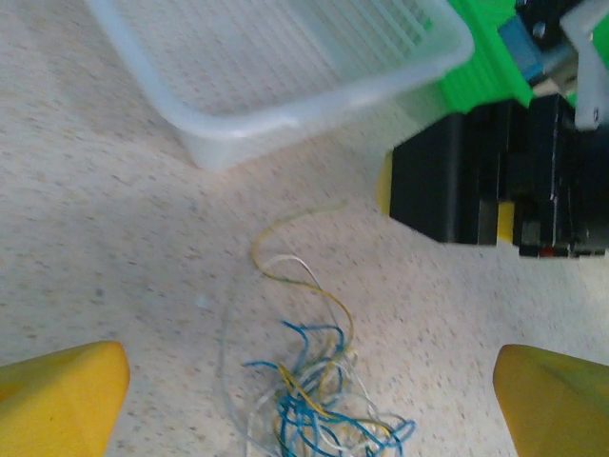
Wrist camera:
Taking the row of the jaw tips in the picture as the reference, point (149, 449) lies below it.
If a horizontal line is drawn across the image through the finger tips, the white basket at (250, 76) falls above it.
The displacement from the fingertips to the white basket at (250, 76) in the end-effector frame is 5.6 cm left, 4.2 cm up and 29.9 cm forward.
